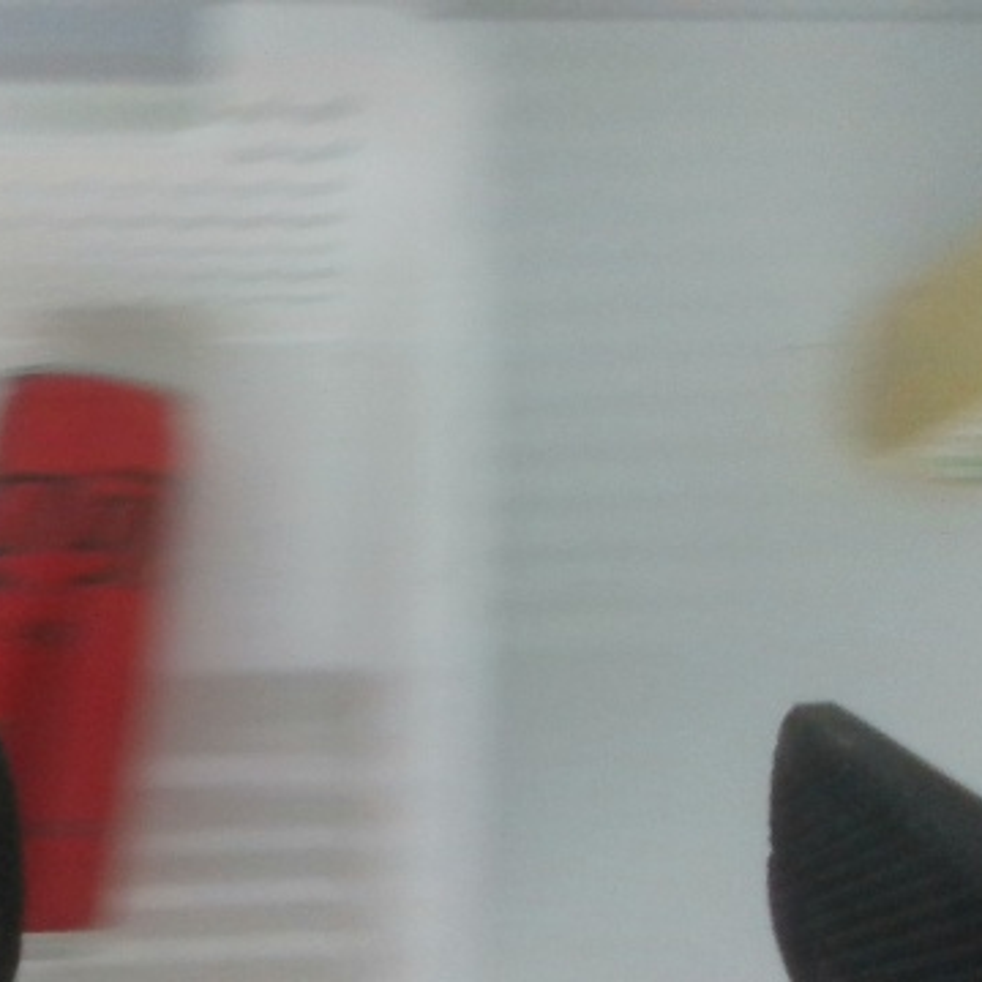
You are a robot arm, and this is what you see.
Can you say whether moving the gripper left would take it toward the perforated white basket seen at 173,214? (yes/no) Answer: Yes.
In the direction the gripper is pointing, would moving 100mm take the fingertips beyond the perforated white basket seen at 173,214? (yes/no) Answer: No.
